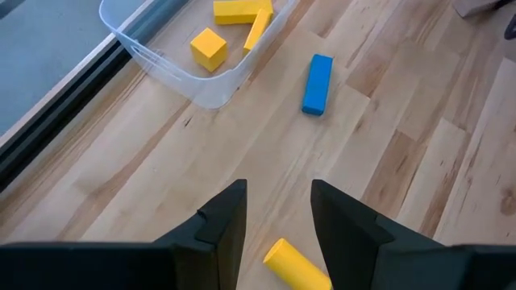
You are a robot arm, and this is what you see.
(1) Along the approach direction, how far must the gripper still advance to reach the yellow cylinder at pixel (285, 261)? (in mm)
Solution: About 92 mm, forward only.
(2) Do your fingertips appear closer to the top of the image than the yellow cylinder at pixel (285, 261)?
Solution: Yes.
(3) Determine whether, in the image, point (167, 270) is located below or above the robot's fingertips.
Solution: Point (167, 270) appears below the robot's fingertips in the image.
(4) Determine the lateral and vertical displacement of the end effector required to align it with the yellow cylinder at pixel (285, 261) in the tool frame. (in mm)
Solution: The sideways and vertical offset from the gripper's axis to the yellow cylinder at pixel (285, 261) is 13 mm right and 124 mm down.
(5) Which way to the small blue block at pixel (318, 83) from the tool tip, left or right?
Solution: Pretty sure it's right.
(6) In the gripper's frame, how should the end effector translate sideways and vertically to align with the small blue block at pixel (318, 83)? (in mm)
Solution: It's 58 mm right and 21 mm up in the gripper's frame.
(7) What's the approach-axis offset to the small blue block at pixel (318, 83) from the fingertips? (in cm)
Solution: Close to 22.1 cm.
